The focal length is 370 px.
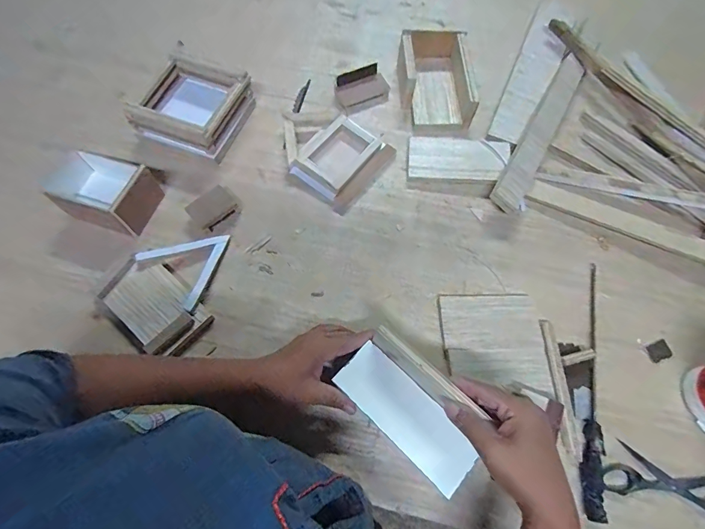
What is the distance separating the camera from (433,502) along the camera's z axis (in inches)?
15.94

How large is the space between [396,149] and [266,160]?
0.685 feet

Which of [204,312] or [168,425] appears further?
[204,312]

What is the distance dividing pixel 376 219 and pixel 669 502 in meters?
0.486

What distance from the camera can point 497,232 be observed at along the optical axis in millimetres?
544

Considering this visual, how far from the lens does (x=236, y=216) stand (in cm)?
53.7

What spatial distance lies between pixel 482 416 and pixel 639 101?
25.30 inches

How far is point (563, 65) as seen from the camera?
0.659m

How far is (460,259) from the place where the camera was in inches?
20.84

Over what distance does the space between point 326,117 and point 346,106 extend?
1.68 inches

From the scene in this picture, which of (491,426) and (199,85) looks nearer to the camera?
(491,426)

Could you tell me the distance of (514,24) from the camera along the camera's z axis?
73.3cm

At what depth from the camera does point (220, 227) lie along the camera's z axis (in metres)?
0.528

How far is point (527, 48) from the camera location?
68.2cm

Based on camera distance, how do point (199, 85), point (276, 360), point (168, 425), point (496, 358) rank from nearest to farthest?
point (168, 425) → point (276, 360) → point (496, 358) → point (199, 85)

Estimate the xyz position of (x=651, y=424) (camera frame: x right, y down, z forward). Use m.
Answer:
(0.363, 0.195, 0.448)

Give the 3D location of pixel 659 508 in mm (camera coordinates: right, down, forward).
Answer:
(346, 274, 414)

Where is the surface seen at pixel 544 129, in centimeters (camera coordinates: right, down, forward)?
(30.5, -21.5, 58.5)

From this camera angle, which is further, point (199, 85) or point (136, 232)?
point (199, 85)

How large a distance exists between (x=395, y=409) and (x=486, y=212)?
32.0cm

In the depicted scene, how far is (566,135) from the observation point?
62.9cm

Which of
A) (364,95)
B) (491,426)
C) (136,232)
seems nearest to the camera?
(491,426)

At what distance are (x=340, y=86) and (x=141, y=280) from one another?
1.435 ft
